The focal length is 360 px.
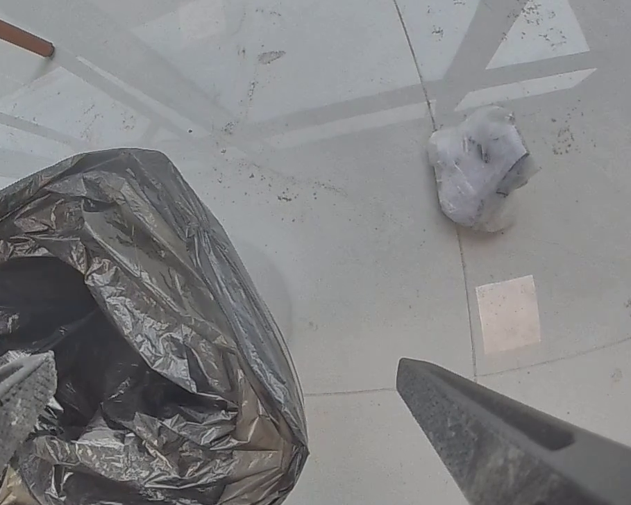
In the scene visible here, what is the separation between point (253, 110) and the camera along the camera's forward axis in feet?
1.300

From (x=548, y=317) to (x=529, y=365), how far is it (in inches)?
2.10

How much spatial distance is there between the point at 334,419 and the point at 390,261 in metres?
0.188

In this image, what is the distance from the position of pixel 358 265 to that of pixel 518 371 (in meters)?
0.211

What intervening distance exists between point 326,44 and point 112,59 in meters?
0.314

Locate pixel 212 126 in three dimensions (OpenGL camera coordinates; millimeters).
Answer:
(-121, 151, -404)

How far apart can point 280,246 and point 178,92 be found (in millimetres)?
238

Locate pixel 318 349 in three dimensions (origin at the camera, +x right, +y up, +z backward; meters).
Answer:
(0.006, -0.107, -0.405)

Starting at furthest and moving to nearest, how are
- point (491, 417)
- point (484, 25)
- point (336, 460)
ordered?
point (336, 460)
point (484, 25)
point (491, 417)

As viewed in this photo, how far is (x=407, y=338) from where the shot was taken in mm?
391

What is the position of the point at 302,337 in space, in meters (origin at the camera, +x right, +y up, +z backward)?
(-0.013, -0.095, -0.407)

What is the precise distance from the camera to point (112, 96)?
42.1 centimetres

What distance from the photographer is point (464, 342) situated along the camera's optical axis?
38.3cm

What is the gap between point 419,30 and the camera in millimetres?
364

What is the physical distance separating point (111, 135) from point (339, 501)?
1.843ft

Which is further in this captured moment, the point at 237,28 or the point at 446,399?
the point at 237,28

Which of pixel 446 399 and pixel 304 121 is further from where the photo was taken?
pixel 304 121

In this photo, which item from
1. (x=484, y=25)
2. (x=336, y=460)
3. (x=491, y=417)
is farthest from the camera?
(x=336, y=460)

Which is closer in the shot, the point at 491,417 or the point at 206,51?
the point at 491,417

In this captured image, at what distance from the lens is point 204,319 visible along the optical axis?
0.151m

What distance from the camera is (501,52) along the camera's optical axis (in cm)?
35.4

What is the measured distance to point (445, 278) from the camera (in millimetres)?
381

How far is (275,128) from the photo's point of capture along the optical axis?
39.4cm
